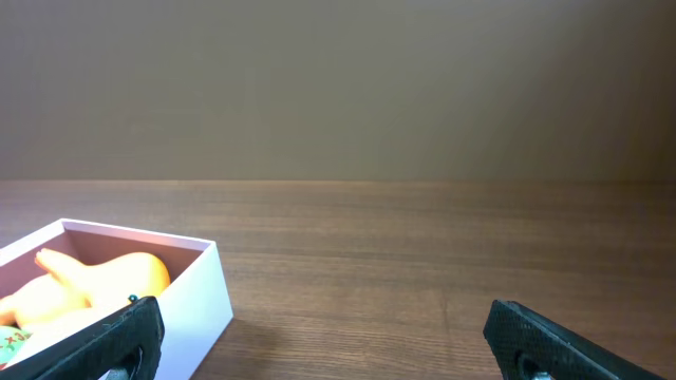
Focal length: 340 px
lateral gap from the fingertips to the box near (195, 307) ... Left: 116 mm
the box near (195, 307) forward separation from fingertips along the approach axis ... 143 mm
